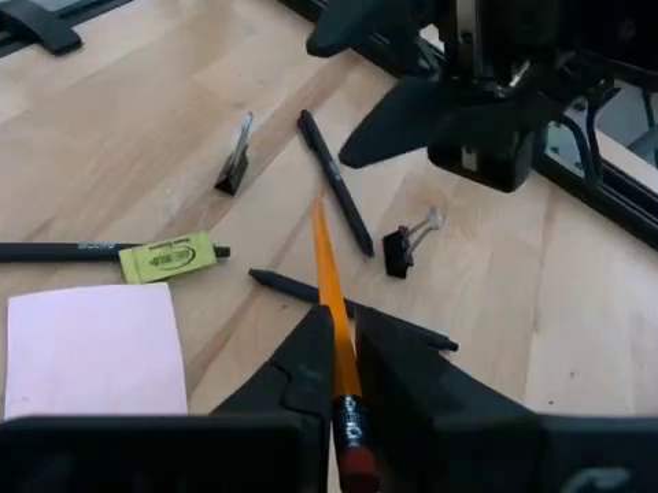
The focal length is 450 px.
Is the binder clip at x=409, y=240 located more distant from the camera compared to the spot at pixel x=639, y=240? Reply YES or NO. NO.
I'd like to know the distance between the binder clip at x=409, y=240 and the spot at pixel x=639, y=240. In cm, please. 31.7 centimeters.
The spot at pixel x=394, y=185 is how far from the spot at pixel x=191, y=360? In cm, please. 22.0 centimeters.
Could you check which is nearer to the camera, the spot at pixel x=394, y=185 or the spot at pixel x=191, y=360? The spot at pixel x=191, y=360.
The spot at pixel x=336, y=128 is further than the spot at pixel x=365, y=440 by how much? In cm, please. 30.7 centimeters.
Which is nearer to the camera, would you say: the spot at pixel x=167, y=65 or the spot at pixel x=551, y=84? The spot at pixel x=551, y=84.
